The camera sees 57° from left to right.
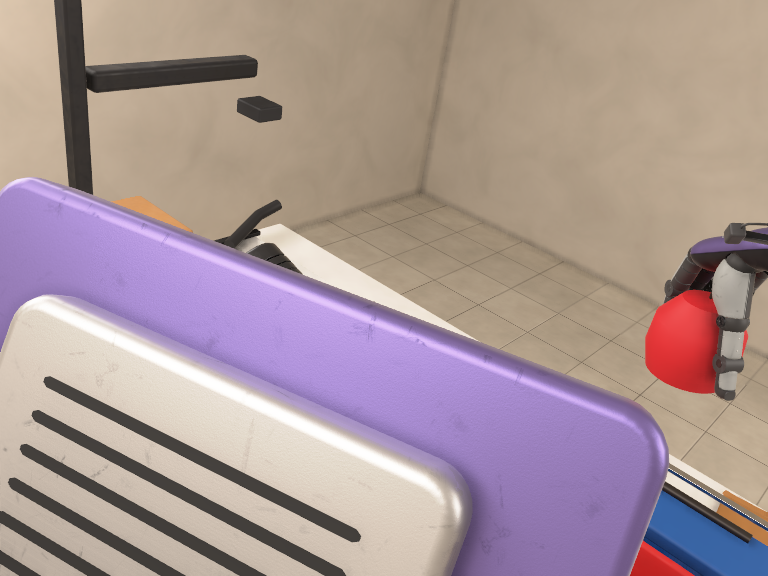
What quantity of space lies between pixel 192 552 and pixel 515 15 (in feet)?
13.607

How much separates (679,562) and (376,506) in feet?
4.062

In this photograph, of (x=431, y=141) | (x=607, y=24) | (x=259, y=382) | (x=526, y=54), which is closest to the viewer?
(x=259, y=382)

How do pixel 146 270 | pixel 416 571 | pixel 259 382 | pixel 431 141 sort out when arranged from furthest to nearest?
pixel 431 141
pixel 146 270
pixel 259 382
pixel 416 571

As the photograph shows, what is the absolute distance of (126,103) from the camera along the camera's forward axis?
9.754ft

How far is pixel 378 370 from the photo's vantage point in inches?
11.30

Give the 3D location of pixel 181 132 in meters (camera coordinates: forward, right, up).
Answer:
(3.235, -0.919, 0.705)

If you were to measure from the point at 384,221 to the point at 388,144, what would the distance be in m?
0.475

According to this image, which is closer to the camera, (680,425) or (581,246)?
(680,425)

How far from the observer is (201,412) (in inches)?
11.17

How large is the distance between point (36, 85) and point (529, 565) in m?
2.896

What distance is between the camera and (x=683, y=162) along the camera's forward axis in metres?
3.608

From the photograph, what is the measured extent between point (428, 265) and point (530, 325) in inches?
27.46

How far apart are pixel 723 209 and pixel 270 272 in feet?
12.104

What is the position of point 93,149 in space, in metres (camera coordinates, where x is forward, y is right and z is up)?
(2.955, -1.204, 0.574)

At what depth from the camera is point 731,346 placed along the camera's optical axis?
995 mm

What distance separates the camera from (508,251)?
424.9 centimetres

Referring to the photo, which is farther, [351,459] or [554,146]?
[554,146]

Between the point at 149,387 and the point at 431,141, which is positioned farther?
the point at 431,141

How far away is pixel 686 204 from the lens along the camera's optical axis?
12.000 feet

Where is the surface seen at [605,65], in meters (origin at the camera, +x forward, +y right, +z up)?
(3.738, 1.161, 1.166)

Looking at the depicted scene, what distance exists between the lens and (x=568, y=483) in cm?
26.1

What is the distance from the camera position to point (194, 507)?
0.281 m
